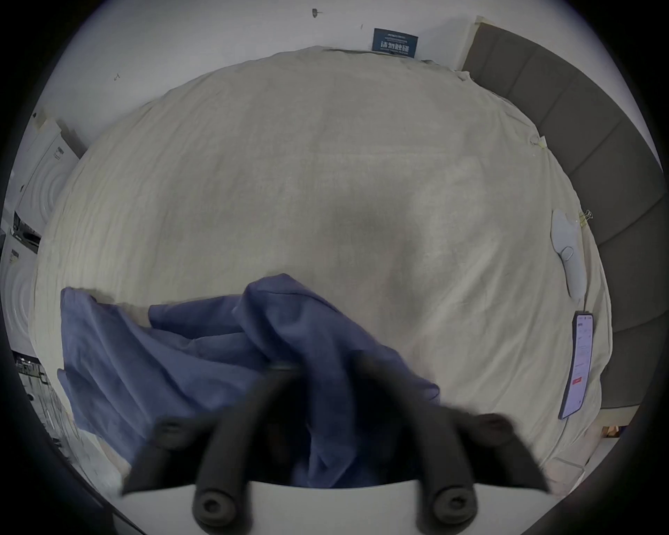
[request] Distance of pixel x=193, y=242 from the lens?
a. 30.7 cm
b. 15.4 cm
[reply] b
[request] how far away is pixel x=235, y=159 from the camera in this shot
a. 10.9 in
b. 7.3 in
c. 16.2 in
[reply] b
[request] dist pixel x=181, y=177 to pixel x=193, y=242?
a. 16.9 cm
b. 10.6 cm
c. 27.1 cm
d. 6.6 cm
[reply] b
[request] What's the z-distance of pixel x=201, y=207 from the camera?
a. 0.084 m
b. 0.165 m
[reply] b
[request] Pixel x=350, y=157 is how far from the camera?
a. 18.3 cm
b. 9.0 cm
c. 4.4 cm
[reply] a
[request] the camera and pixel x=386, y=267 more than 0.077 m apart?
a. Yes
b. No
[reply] a
